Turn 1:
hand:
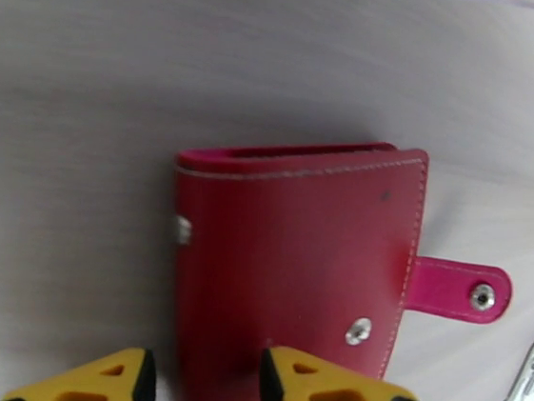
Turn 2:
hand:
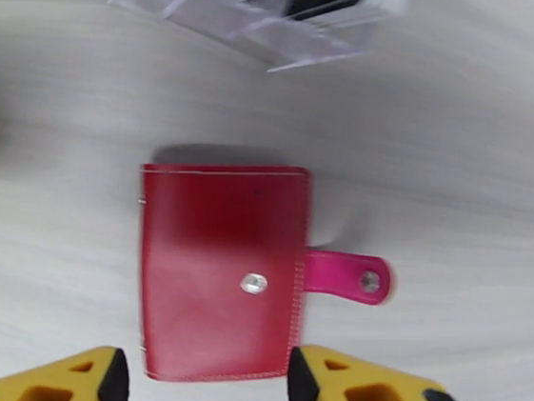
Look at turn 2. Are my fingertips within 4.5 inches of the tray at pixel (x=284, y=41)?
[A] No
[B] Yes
[A] No
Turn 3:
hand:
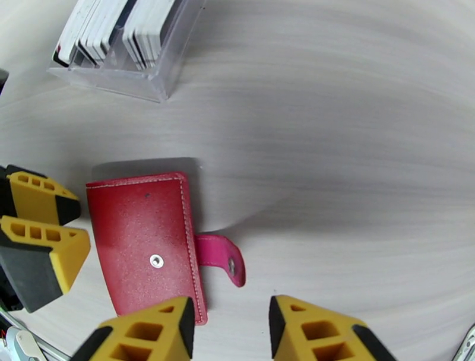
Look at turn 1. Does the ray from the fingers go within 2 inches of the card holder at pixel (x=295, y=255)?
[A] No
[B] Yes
[B] Yes
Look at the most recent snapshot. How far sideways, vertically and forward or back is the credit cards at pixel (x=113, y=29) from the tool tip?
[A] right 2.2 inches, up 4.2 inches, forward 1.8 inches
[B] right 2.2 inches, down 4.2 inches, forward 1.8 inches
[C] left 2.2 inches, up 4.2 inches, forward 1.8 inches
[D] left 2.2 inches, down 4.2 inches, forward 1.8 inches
[C] left 2.2 inches, up 4.2 inches, forward 1.8 inches
